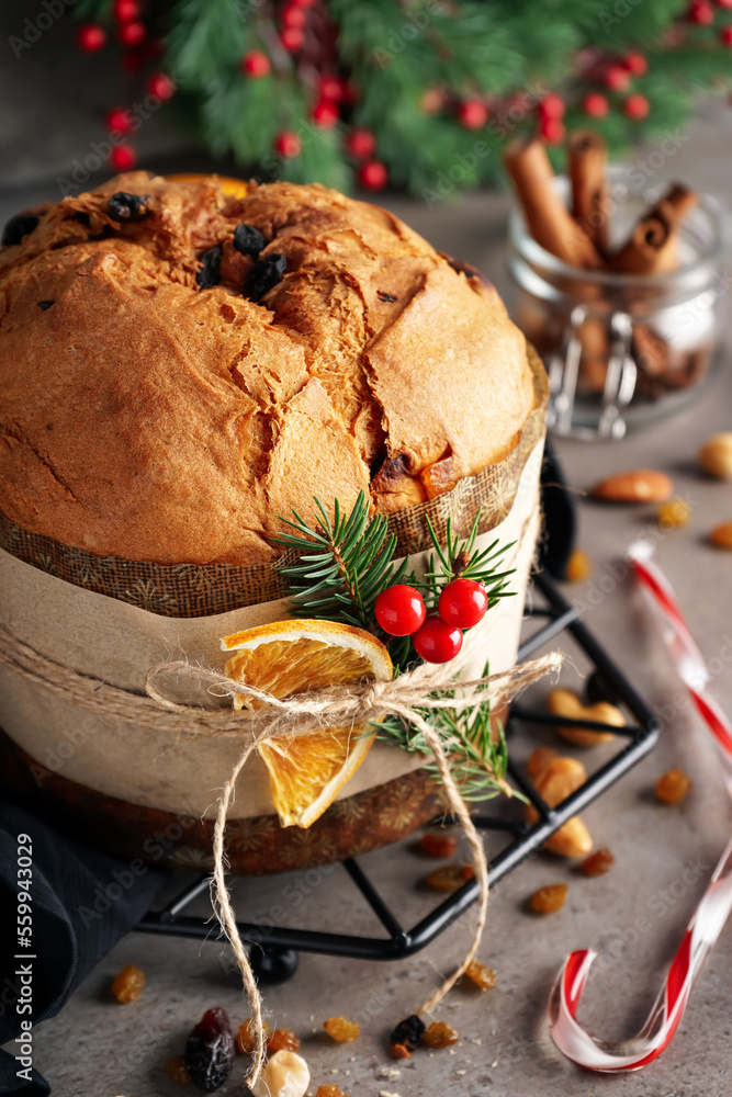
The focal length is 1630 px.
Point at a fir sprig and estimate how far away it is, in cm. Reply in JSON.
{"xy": [460, 747], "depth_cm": 47.4}
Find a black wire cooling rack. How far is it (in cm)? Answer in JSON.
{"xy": [518, 834], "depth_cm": 52.8}
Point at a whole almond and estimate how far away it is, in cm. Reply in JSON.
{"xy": [635, 487], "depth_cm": 65.8}
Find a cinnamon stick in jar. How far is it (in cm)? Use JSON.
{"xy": [548, 206], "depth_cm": 69.0}
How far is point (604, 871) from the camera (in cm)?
52.7
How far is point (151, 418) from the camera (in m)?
0.427
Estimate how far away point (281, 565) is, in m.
0.428
